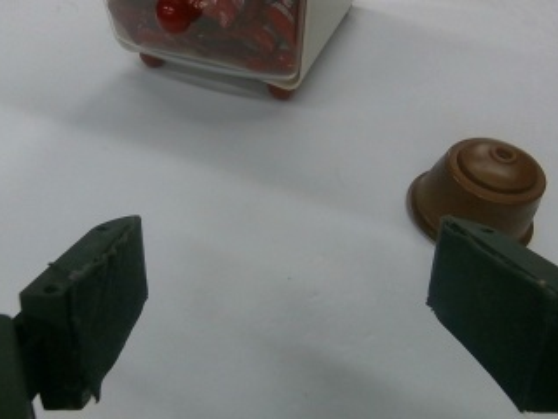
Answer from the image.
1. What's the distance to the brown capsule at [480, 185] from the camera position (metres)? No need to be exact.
0.15
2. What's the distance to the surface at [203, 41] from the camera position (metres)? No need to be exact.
0.20
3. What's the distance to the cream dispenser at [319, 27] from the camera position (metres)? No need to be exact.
0.21
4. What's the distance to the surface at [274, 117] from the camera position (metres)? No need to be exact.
0.22
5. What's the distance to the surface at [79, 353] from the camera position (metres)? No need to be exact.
0.06
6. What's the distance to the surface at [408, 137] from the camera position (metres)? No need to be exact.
0.21
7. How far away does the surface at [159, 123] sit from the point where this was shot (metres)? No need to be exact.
0.21
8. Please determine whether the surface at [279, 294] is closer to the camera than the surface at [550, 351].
No.
